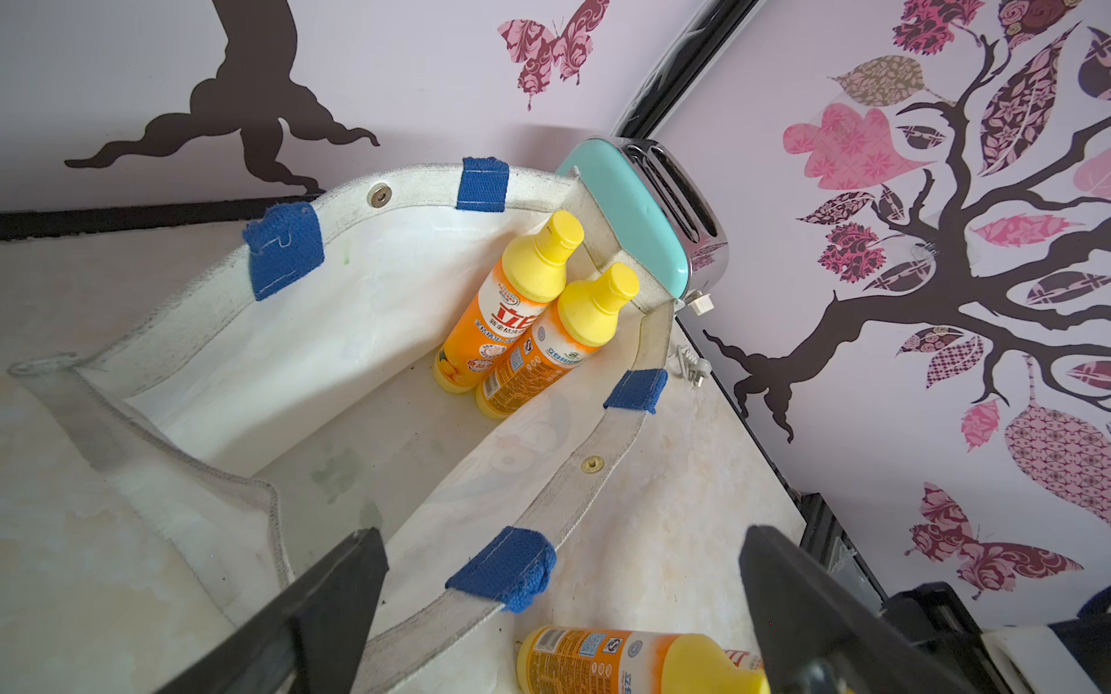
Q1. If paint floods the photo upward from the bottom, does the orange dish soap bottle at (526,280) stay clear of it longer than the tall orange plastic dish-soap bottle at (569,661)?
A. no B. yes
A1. B

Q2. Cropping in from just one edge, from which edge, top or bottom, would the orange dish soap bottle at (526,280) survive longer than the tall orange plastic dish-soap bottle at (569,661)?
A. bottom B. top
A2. A

